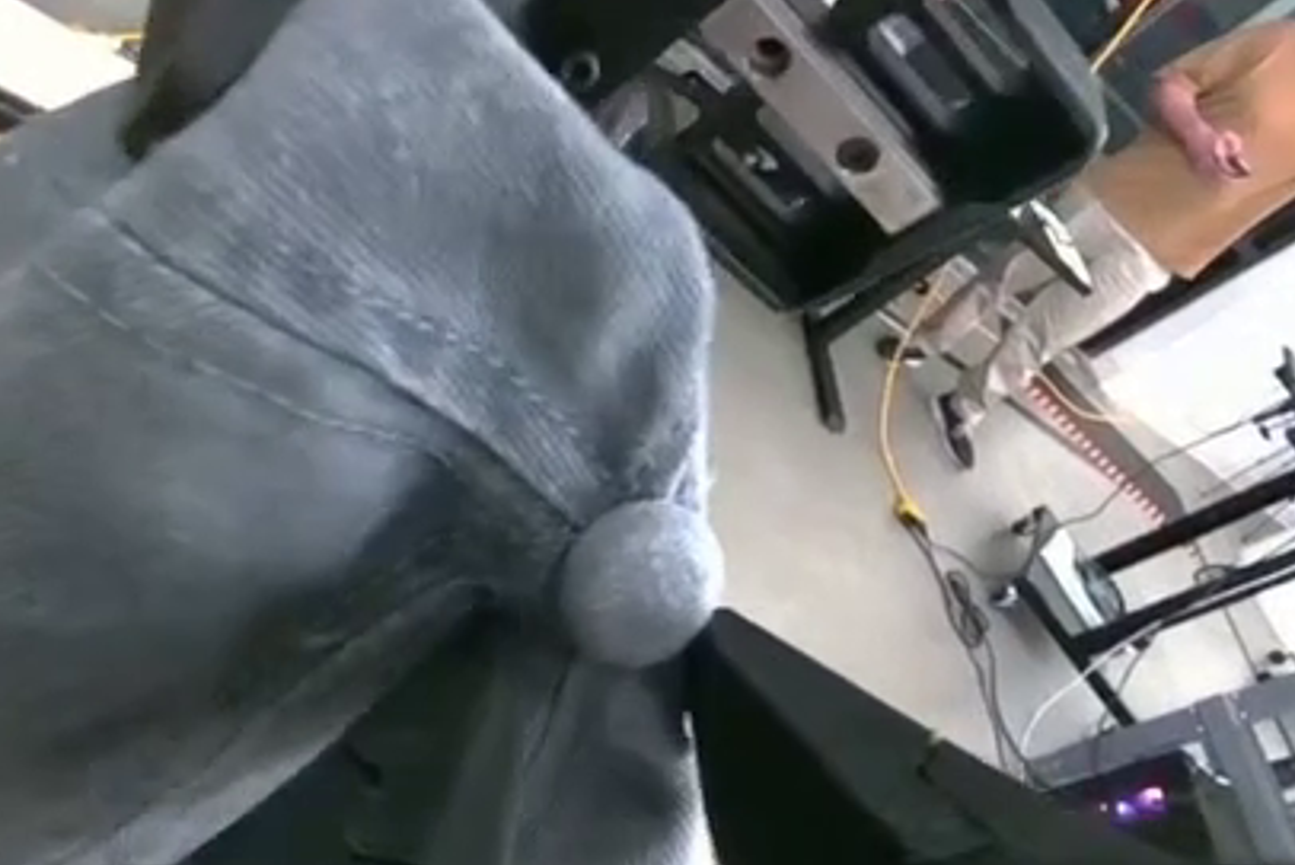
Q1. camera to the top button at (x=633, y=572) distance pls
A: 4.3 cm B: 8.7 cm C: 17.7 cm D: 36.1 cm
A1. B

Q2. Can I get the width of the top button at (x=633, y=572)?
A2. 1.4 cm.

